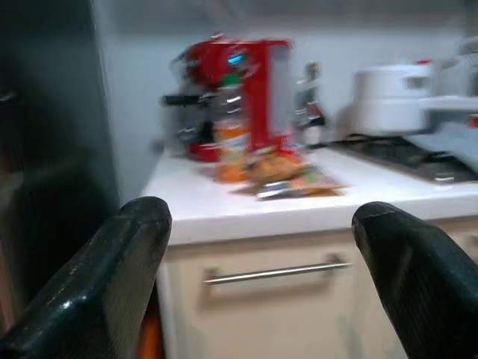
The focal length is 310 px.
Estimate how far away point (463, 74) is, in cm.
82.4
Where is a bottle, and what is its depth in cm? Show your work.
Position in the image: (231, 130)
Edges: (228, 74), (234, 182)
Span in pixels = √((234 - 228)² + (182 - 74)²) = 108 px
True span ≈ 17.8 cm
Depth = focal length · true span / span in pixels = 310 · 17.8 / 108 = 51.1 cm
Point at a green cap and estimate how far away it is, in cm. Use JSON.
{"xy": [231, 78], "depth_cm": 50.0}
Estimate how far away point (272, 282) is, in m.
0.443
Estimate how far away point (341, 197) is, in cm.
44.3
